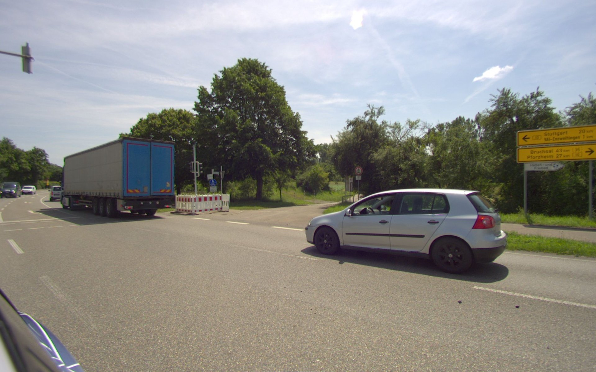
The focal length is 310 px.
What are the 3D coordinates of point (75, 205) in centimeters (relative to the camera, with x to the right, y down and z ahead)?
(-1522, 144, 2168)

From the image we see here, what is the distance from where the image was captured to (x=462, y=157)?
16.3 metres

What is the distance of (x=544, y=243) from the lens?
4.64 metres

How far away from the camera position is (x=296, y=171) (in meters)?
30.2

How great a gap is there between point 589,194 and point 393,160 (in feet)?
33.2

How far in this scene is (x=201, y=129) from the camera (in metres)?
28.1

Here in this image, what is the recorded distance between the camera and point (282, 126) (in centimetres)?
2926

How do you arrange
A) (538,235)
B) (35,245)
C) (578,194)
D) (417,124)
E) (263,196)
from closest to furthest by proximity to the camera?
(538,235) → (35,245) → (578,194) → (417,124) → (263,196)

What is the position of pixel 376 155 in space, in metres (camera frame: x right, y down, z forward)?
(5.92, -2.06, 21.98)

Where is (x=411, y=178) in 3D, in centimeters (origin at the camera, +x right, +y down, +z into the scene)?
(786, -43, 2059)

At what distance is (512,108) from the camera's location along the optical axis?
17439 millimetres

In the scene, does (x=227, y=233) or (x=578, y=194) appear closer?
(x=227, y=233)

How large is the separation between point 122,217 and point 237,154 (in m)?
12.0

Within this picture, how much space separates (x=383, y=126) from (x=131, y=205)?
1868cm

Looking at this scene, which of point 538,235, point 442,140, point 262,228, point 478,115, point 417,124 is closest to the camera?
point 538,235

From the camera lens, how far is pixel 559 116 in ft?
49.3

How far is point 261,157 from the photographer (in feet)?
89.6

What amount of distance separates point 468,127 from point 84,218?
22556 mm

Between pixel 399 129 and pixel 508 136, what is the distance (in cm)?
623

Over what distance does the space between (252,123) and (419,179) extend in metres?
15.1

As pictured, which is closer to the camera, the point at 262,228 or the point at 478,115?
the point at 262,228

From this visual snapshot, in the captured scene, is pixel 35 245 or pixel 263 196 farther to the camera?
pixel 263 196

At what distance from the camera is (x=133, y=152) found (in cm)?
1407
